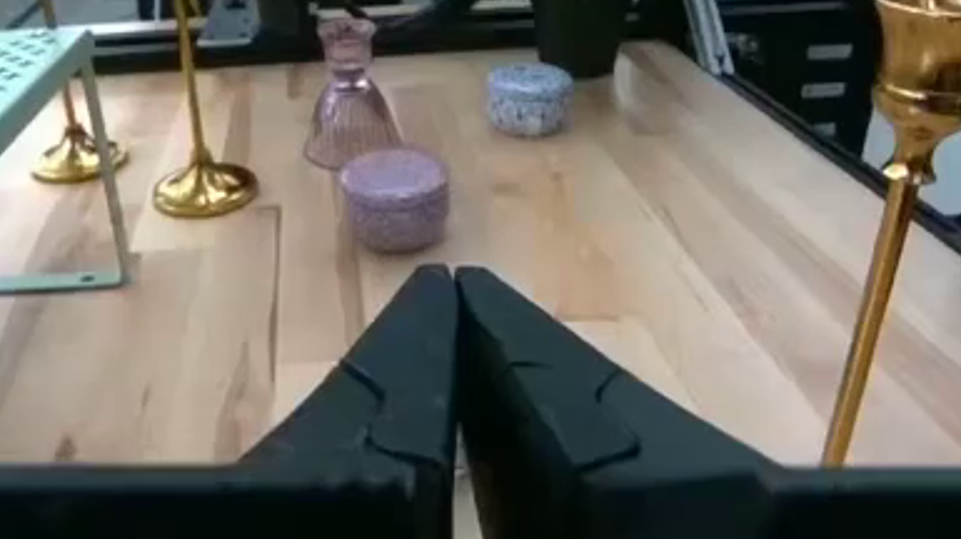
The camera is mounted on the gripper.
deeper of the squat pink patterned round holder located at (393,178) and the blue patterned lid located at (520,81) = the blue patterned lid
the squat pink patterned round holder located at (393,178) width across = 0.055m
